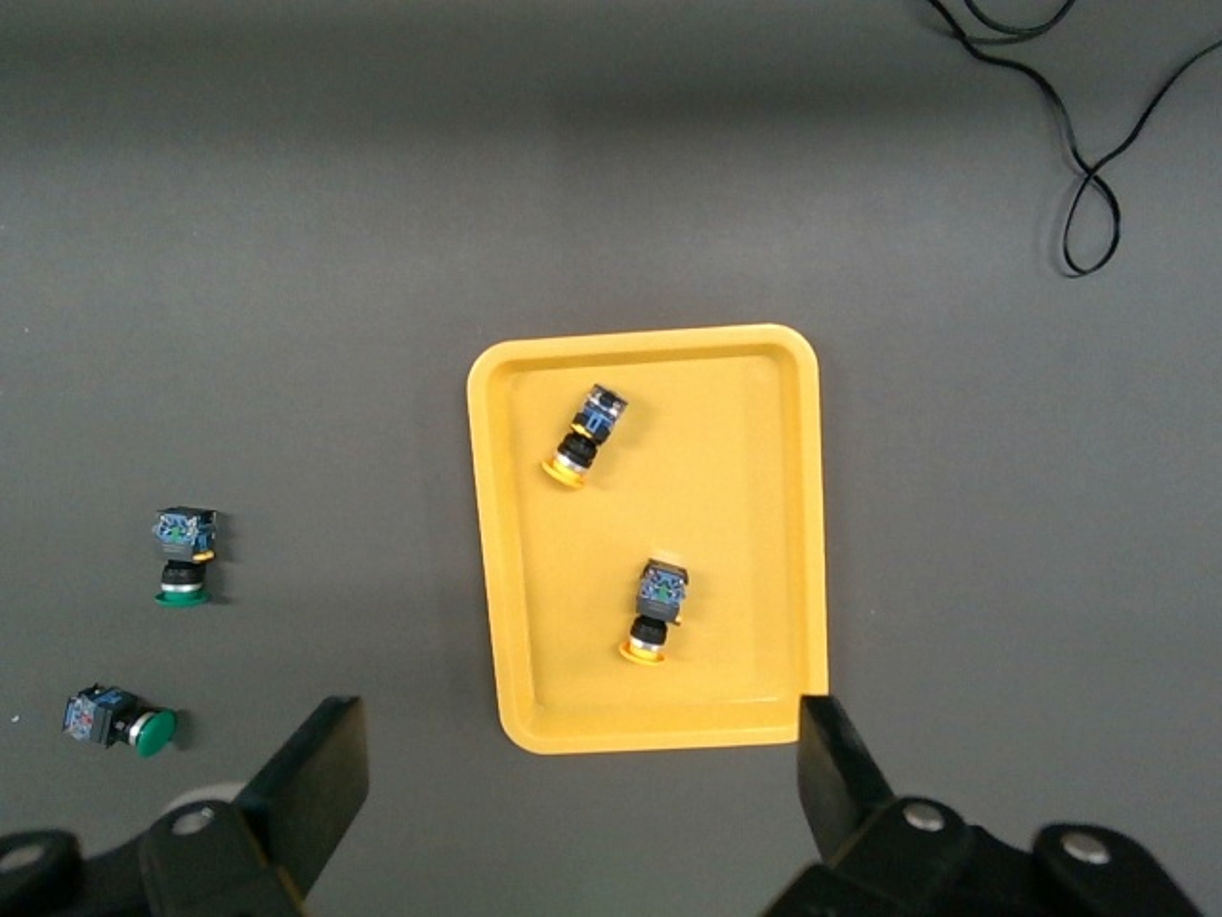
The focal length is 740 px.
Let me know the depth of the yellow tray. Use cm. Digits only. 59.5
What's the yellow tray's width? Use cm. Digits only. 26.7
